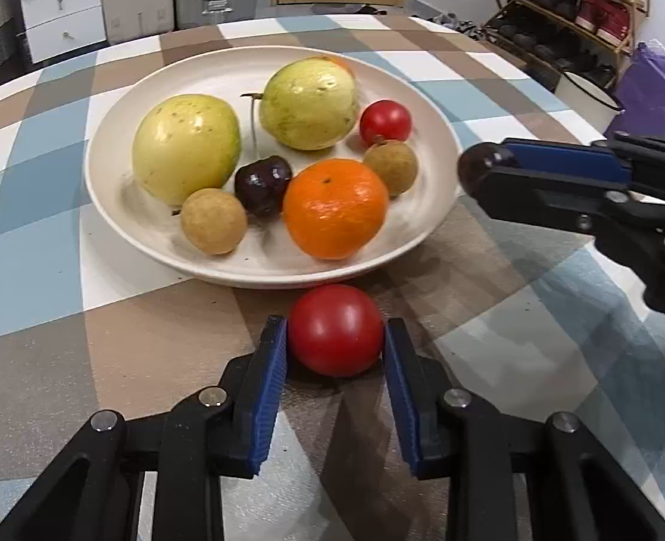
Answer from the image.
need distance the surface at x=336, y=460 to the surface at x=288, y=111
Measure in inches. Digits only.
7.3
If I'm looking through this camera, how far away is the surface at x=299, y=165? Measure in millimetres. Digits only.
228
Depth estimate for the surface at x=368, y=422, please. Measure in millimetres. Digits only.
150
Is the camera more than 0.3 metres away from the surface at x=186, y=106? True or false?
False
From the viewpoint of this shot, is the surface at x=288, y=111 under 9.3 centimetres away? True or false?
False
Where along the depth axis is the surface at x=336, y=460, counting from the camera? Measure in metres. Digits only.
0.139
